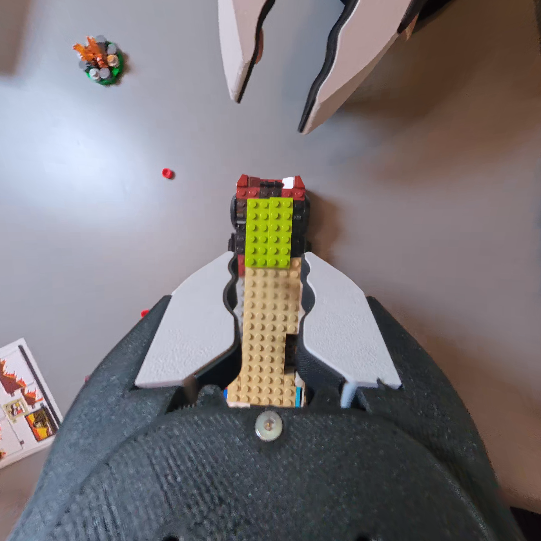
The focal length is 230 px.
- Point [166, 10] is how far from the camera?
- That's 177 mm.
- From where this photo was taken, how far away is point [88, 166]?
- Point [88, 166] sits about 189 mm away.
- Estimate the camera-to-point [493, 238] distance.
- 173 mm.
